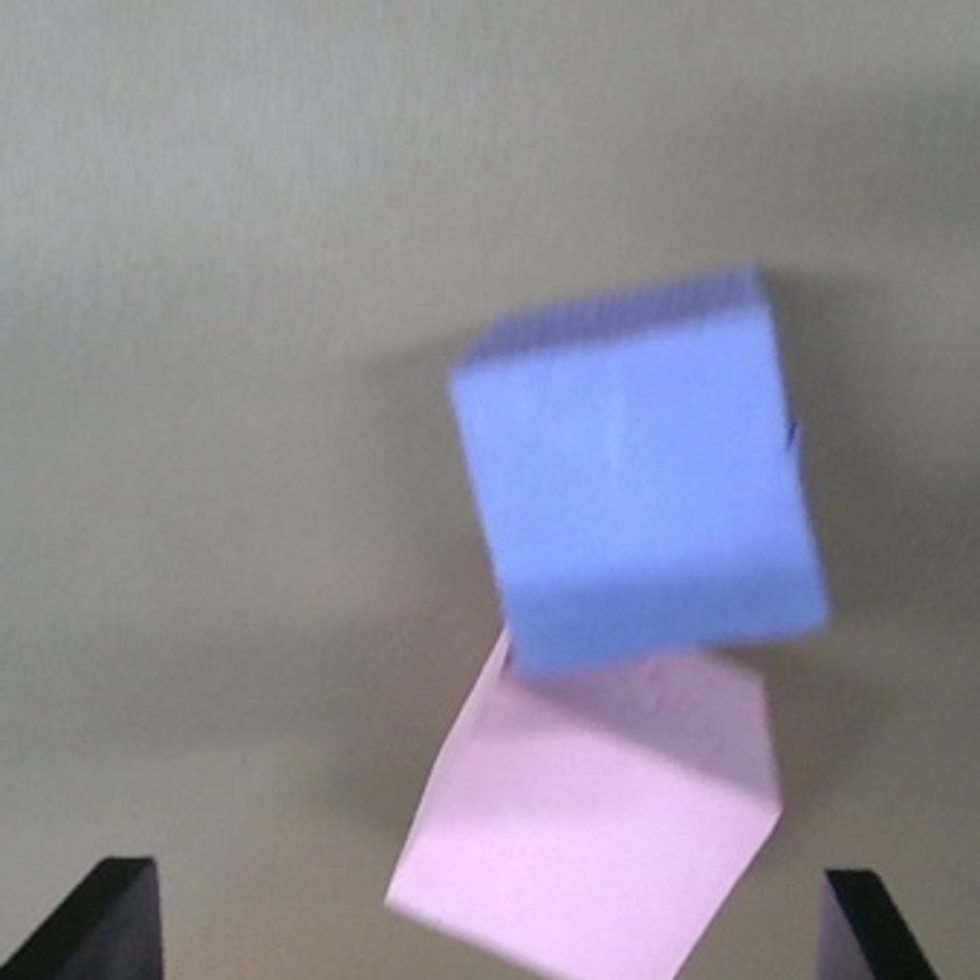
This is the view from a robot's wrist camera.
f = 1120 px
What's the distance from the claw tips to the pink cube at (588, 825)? 66 millimetres in a straight line.
